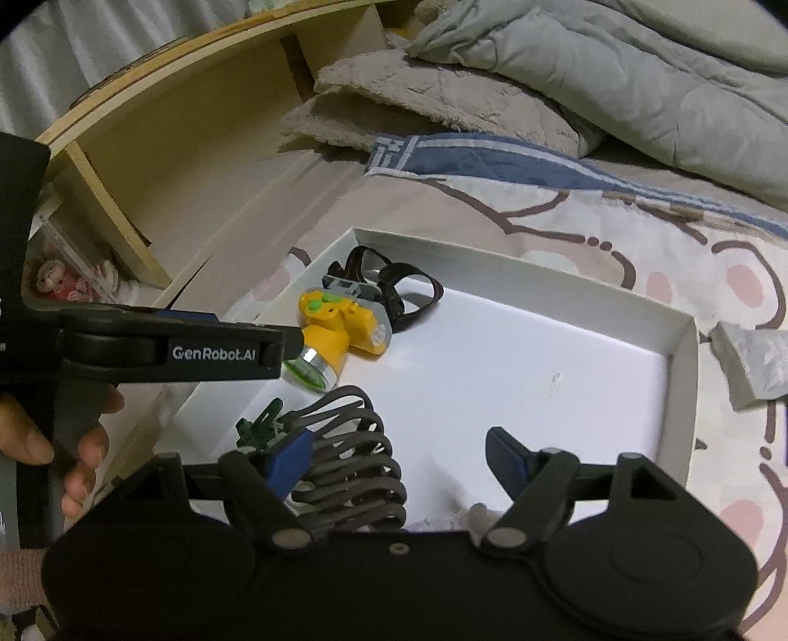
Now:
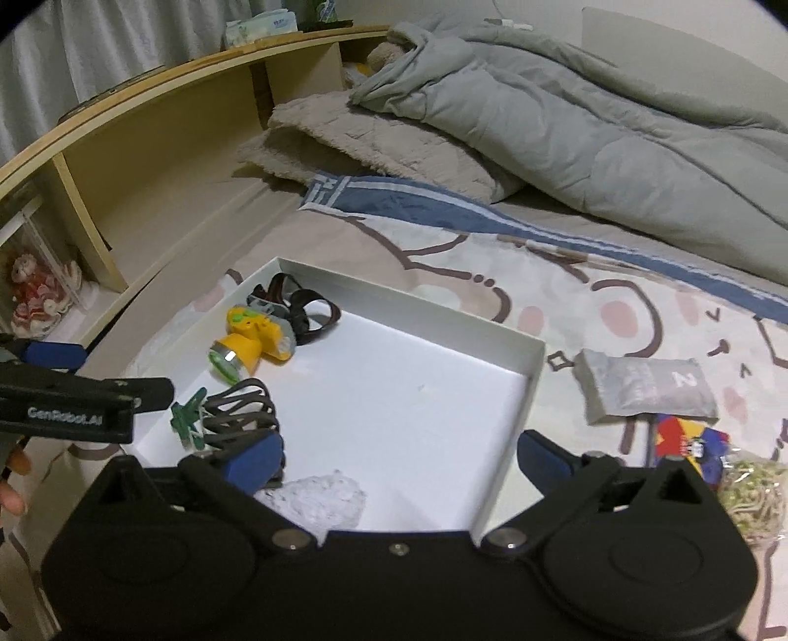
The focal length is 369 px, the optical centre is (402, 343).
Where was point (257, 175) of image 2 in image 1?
[307, 146]
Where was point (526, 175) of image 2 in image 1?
[612, 126]
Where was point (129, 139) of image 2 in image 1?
[157, 125]
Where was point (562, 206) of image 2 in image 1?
[650, 160]
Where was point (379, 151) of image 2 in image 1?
[450, 104]
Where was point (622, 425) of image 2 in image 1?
[764, 410]
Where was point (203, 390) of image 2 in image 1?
[277, 401]
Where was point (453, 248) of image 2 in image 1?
[555, 208]
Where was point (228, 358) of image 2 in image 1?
[307, 358]
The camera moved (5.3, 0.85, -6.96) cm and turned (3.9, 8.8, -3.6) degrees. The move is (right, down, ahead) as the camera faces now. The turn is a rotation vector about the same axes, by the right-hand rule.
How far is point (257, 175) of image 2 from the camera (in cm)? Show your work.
Same point in image 1: (307, 146)
Lens distortion: too large to triangulate
Depth ≈ 66.7 cm
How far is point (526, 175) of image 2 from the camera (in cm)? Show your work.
Same point in image 1: (612, 126)
Lens distortion: too large to triangulate
Depth ≈ 52.8 cm
